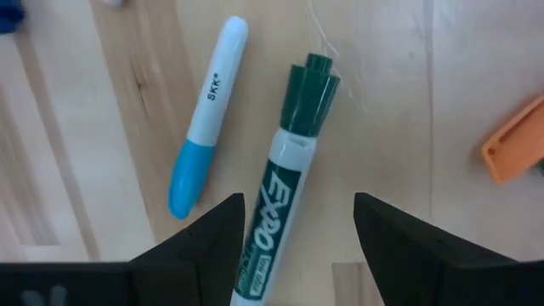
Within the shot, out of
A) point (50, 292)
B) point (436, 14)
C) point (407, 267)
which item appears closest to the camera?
point (50, 292)

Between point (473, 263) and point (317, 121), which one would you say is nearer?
point (473, 263)

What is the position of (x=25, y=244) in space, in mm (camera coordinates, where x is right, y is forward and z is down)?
(-144, 159, 52)

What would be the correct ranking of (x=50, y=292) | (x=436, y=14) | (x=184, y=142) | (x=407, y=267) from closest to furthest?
(x=50, y=292) → (x=407, y=267) → (x=436, y=14) → (x=184, y=142)

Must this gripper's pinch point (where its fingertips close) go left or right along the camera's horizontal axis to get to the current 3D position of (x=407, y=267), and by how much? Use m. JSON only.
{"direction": "right", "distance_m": 0.025}

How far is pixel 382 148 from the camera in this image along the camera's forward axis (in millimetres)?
112

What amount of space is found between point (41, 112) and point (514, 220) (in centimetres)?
21.8

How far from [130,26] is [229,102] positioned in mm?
53

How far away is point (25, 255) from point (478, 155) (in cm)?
23.9

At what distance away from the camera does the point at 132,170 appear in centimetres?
13.4

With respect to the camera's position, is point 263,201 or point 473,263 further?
point 263,201

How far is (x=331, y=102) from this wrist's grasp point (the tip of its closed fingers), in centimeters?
4.1

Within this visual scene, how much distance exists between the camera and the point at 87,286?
0.122ft

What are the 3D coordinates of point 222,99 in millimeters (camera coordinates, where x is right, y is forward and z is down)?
(-20, 110, -22)

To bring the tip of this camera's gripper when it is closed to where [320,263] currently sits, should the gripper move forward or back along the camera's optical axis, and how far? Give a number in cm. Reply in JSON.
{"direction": "forward", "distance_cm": 2.1}

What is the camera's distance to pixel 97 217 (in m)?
0.145

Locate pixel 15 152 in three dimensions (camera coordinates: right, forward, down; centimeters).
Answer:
(-13.4, 14.3, -0.1)

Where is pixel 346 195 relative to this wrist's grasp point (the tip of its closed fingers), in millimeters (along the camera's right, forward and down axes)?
(21, 10, -1)

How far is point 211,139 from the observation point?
0.373 feet

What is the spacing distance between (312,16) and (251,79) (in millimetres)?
33

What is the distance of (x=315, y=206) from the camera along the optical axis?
12.3 centimetres

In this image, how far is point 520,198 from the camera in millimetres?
108

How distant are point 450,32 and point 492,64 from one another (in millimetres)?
19

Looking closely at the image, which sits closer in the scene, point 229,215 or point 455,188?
point 229,215

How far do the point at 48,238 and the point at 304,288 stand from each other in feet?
0.477

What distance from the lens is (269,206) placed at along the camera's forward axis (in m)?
0.109

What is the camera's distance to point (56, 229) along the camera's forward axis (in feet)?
0.498
